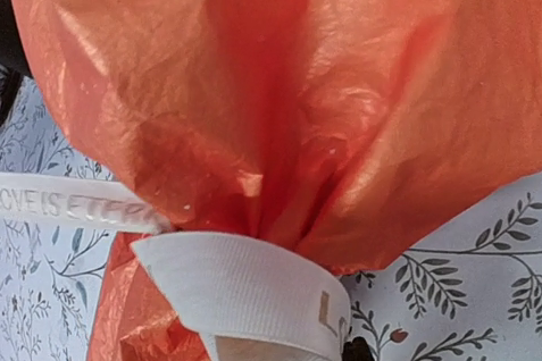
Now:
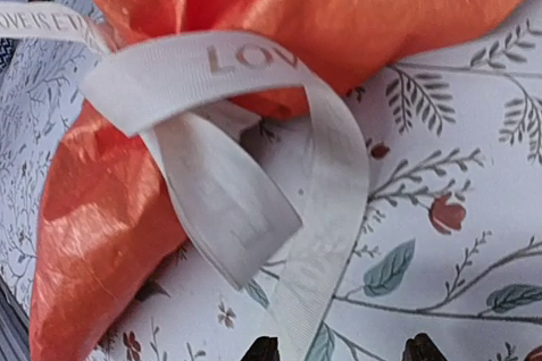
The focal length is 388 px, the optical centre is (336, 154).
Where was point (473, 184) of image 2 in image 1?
[488, 359]
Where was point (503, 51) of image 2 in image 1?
[507, 230]
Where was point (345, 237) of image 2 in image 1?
out of view
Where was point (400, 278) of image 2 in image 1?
out of view
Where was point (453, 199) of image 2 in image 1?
out of view
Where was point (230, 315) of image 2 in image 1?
out of view
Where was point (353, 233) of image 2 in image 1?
out of view
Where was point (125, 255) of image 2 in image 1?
out of view
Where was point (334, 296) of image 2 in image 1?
out of view
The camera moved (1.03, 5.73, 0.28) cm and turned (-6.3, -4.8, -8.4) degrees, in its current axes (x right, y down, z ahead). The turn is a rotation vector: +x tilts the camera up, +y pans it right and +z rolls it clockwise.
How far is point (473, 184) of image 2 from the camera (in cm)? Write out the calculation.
In image 1: (488, 359)
Lens distortion: too large to triangulate
Estimated depth ≈ 11.6 cm
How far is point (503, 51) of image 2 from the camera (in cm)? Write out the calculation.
In image 1: (507, 230)
Lens distortion: too large to triangulate
Estimated depth ≈ 12.1 cm
